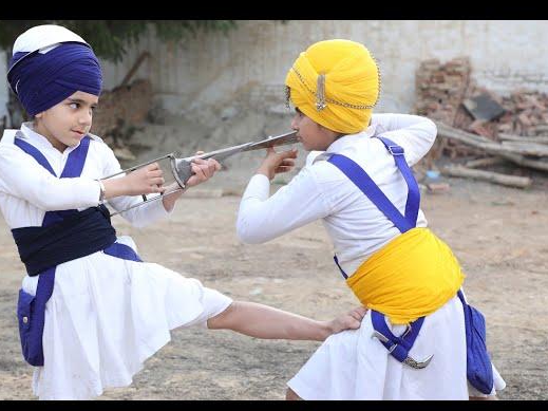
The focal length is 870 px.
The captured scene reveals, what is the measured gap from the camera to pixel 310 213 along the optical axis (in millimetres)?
2840

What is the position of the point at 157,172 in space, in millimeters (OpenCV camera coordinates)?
(-420, -119, 3142)

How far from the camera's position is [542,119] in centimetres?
1306

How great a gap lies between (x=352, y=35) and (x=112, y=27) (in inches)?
156

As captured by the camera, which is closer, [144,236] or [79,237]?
[79,237]

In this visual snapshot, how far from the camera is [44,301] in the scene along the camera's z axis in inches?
121

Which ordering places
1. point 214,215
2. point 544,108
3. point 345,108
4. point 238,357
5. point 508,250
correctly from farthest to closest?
point 544,108
point 214,215
point 508,250
point 238,357
point 345,108

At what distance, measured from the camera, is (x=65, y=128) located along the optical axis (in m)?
3.12

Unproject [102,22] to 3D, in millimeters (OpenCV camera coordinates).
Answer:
(-2529, -2701, 12823)

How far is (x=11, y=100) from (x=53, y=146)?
569 inches

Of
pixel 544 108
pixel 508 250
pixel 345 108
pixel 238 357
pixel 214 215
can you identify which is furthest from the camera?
pixel 544 108

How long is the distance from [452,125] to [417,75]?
1152 mm

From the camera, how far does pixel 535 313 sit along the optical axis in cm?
600

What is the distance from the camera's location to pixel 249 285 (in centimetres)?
672

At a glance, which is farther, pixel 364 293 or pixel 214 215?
pixel 214 215

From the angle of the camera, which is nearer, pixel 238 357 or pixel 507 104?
pixel 238 357

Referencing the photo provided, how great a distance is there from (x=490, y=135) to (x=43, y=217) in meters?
10.8

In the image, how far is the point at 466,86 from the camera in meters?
13.5

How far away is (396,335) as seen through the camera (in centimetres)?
286

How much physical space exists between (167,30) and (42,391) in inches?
446

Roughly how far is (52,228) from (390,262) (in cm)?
120

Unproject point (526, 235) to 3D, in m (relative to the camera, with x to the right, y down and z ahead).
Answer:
(2.50, 0.29, 8.69)

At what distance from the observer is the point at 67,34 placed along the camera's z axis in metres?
3.14
